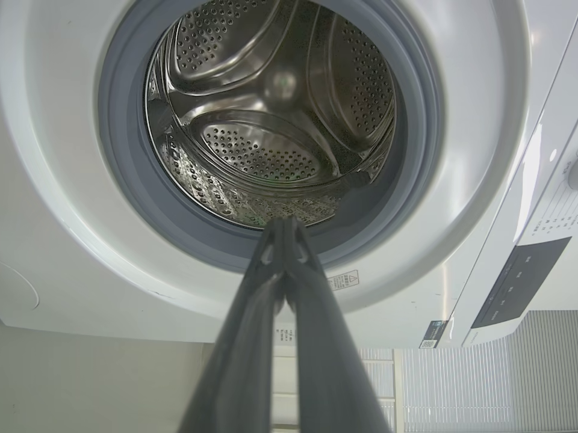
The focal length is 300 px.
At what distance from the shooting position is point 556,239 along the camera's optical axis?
1.148ft

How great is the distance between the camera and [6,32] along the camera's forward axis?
23.9 cm

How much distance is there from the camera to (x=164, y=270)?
1.332ft

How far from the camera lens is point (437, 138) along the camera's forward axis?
0.290m

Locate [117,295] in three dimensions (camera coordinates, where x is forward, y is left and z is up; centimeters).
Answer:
(40.9, 23.5, -10.9)

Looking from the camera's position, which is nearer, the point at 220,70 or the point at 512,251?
the point at 512,251

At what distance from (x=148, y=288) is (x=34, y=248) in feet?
0.488

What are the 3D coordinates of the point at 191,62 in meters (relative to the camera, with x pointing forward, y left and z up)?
(0.608, 0.203, 0.321)

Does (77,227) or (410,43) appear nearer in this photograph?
(410,43)

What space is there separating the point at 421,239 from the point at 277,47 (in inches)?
18.13

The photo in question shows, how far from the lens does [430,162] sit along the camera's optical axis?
303 millimetres

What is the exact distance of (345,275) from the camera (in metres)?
0.395

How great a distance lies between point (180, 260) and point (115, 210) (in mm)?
100

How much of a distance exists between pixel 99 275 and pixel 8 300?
7.32 inches

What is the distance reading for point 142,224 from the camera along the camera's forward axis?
0.366m

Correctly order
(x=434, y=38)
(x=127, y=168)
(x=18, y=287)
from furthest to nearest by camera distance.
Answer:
(x=18, y=287) > (x=127, y=168) > (x=434, y=38)

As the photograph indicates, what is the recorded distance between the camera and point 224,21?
0.567m

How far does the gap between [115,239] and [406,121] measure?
1.205 feet

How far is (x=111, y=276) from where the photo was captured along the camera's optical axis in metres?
0.388

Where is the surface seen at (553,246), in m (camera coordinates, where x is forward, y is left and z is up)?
(0.356, -0.324, -0.037)

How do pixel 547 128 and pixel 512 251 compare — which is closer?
pixel 547 128

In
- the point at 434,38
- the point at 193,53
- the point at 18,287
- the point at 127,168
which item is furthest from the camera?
the point at 193,53

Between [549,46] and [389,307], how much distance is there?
321 millimetres
